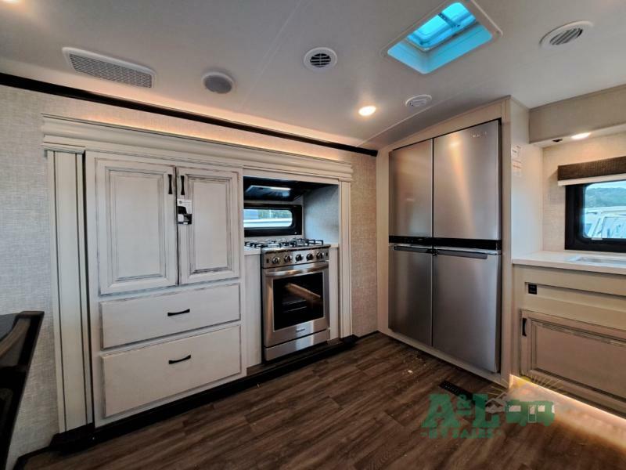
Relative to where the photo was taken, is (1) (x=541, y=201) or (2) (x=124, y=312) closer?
(2) (x=124, y=312)

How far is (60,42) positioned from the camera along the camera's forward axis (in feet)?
4.00

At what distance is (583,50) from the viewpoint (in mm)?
1363

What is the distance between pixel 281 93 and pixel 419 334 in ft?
8.06

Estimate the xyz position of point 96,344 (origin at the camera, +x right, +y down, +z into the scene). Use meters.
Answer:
(-1.32, 0.66, 1.51)

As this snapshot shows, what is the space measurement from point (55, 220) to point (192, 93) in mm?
1134

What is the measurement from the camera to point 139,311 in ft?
5.30

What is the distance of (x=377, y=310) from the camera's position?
3029 mm

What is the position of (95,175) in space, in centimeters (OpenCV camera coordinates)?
(-131, -36, 149)

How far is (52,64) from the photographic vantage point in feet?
4.45

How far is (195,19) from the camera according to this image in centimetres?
112

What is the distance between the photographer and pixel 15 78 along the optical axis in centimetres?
141

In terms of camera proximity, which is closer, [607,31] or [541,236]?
[607,31]

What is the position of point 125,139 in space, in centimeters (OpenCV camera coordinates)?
(-117, -60, 156)

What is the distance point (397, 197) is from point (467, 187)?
0.68 metres

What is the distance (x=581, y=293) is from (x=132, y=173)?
3.03 m

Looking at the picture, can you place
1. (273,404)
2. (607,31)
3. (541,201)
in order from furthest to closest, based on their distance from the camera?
(541,201), (273,404), (607,31)

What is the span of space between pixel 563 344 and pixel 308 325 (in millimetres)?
1893

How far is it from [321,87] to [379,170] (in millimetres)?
1493

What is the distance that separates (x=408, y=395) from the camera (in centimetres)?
189

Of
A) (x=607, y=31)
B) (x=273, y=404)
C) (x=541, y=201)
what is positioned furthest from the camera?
(x=541, y=201)

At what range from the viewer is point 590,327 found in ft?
5.22

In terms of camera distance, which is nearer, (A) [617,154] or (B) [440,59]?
(B) [440,59]
